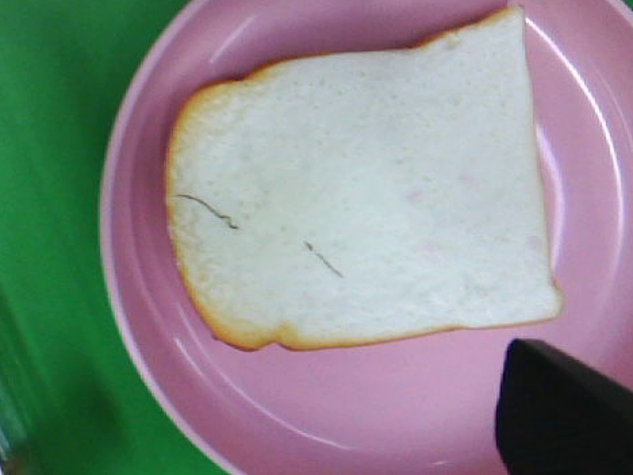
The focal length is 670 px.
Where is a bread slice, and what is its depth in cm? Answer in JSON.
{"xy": [357, 200], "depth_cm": 23.2}
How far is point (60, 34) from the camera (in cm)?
24.9
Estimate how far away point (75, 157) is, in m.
0.26
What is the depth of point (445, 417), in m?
0.26
